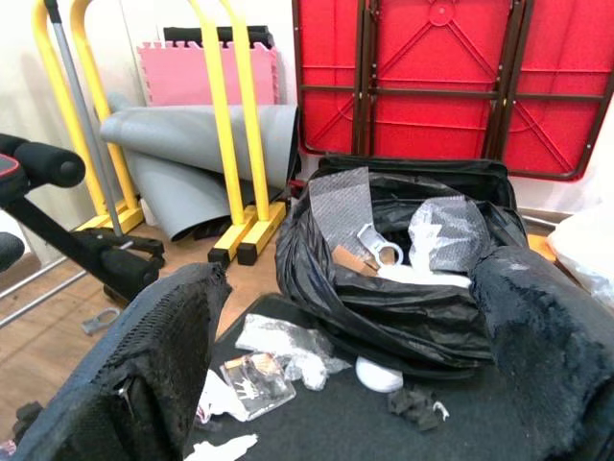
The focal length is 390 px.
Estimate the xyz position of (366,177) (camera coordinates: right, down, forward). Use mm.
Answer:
(135, -105, 877)

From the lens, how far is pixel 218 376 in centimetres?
77.1

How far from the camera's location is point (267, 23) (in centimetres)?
125.9

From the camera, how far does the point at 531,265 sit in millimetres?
81

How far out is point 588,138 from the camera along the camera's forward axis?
3.256 feet

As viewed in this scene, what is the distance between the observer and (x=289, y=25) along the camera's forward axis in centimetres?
123.1

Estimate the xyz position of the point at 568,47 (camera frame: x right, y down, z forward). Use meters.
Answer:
(0.630, -0.422, 0.935)

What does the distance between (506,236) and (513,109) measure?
47.0 centimetres

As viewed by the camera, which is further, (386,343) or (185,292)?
(386,343)

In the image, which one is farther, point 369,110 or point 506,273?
point 369,110

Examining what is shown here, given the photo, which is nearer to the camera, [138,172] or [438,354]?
[438,354]

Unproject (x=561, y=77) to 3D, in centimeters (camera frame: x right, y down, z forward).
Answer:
(63.4, -36.2, 96.4)

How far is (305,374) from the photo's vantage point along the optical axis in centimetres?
75.3

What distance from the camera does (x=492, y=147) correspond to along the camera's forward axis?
1050 mm

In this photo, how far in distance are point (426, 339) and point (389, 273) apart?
0.15 metres

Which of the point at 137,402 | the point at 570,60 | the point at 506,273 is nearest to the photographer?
the point at 137,402

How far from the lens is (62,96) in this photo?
1.14 metres

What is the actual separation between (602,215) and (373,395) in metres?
0.72

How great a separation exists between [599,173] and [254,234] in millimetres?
962

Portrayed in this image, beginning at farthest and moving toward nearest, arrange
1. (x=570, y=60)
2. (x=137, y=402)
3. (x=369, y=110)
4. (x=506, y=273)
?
(x=369, y=110), (x=570, y=60), (x=506, y=273), (x=137, y=402)

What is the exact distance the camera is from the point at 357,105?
1.14 m

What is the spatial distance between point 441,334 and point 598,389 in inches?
26.53

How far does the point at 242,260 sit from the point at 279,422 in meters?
0.53
